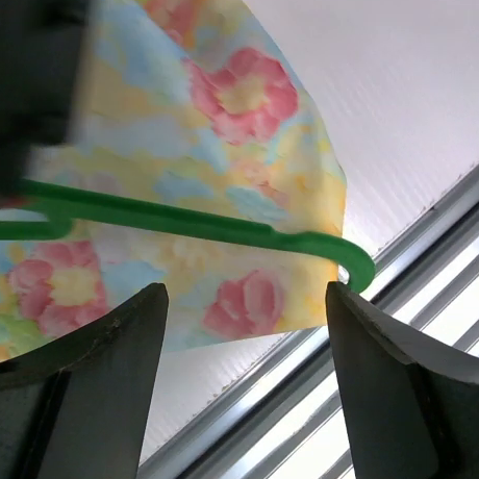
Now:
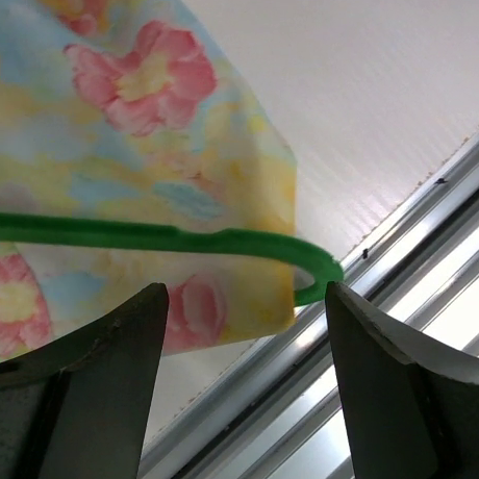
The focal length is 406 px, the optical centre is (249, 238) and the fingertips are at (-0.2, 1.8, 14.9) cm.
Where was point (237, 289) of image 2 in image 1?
[294, 284]
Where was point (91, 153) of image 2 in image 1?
[187, 154]
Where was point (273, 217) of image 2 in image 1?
[330, 225]
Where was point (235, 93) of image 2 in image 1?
[309, 117]
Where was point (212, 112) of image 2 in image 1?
[288, 131]
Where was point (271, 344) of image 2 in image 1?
[295, 338]
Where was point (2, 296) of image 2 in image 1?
[62, 280]
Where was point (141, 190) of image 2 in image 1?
[215, 191]
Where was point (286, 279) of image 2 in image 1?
[333, 278]
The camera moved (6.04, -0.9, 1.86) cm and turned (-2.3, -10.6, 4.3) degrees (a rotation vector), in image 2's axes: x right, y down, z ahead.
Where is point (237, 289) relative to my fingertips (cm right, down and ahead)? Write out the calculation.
Same point in image 1: (294, 284)
Lens distortion: small
Corrected for the turn = (294, 284) rotated by (2.3, 10.6, -4.3) degrees = (375, 263)
Parallax in x = 375 - 237 = 138 px
Pixels from centre = 375 - 249 = 126 px
Depth = (focal length · move right - pixels from centre · move ahead) / parallax = (406 · 6.04 - 126 · 1.86) / 138 = (2452.24 - 234.36) / 138 = 2217.88 / 138 = 16.1 cm
Right of the camera = (x - centre x) · depth / focal length = (237 - 249) · 16.1 / 406 = -0.5 cm
Down from the camera = (y - centre y) · depth / focal length = (289 - 238) · 16.1 / 406 = 2.0 cm
From the fingertips = (right, down, depth) - fingertips = (-0.5, 2.0, 16.1) - (-0.2, 1.8, 14.9) = (-0.3, 0.2, 1.2) cm
Between the fingers? maybe
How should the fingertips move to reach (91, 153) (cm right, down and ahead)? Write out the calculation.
Same point in image 1: (187, 154)
Lens distortion: small
Corrected for the turn = (187, 154) rotated by (2.3, 10.6, -4.3) degrees = (256, 140)
Parallax in x = 256 - 91 = 165 px
Pixels from centre = 256 - 249 = 7 px
Depth = (focal length · move right - pixels from centre · move ahead) / parallax = (406 · 6.04 - 7 · 1.86) / 165 = (2452.24 - 13.02) / 165 = 2439.22 / 165 = 14.8 cm
Right of the camera = (x - centre x) · depth / focal length = (91 - 249) · 14.8 / 406 = -5.8 cm
Down from the camera = (y - centre y) · depth / focal length = (153 - 238) · 14.8 / 406 = -3.1 cm
From the fingertips = (right, down, depth) - fingertips = (-5.8, -3.1, 14.8) - (-0.2, 1.8, 14.9) = (-5.6, -4.9, -0.1) cm
Between the fingers? no
